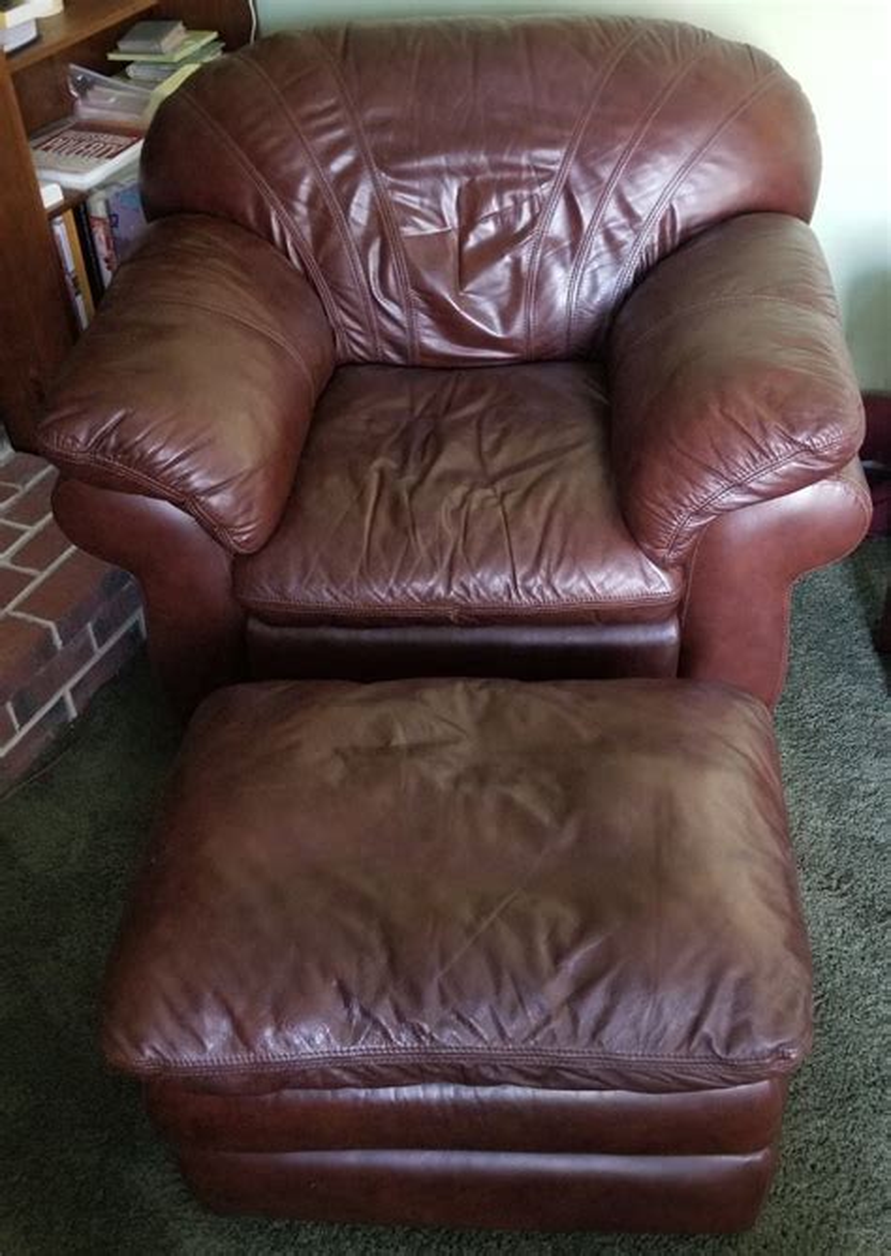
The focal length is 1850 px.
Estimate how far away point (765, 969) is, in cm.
188.2
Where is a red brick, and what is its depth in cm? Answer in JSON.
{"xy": [72, 593], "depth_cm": 270.3}
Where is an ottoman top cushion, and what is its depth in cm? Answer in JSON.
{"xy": [470, 894], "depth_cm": 193.3}
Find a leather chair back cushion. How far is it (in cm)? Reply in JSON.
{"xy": [482, 170], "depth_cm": 265.3}
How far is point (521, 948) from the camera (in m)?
1.897
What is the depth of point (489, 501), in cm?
240.9
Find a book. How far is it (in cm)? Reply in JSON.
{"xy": [70, 269], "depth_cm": 296.0}
